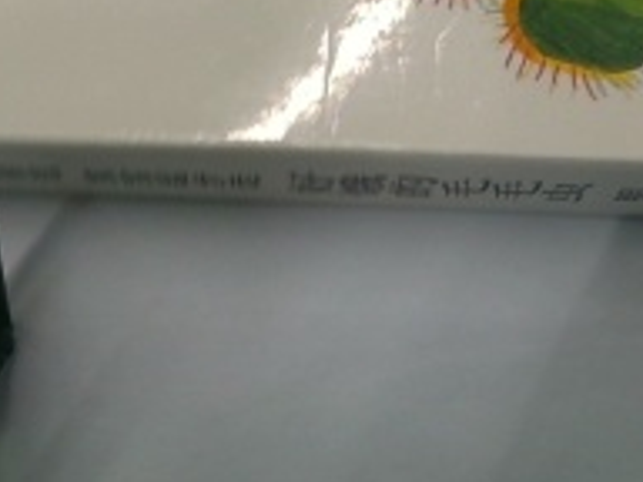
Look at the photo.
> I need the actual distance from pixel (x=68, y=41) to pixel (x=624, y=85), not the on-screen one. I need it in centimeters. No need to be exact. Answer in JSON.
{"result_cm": 7}
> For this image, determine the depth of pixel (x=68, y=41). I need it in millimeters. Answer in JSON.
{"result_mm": 93}
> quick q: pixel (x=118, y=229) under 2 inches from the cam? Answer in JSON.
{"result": false}
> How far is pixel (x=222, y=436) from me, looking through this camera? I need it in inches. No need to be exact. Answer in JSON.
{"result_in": 4}
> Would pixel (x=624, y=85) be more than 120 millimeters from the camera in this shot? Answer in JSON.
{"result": false}
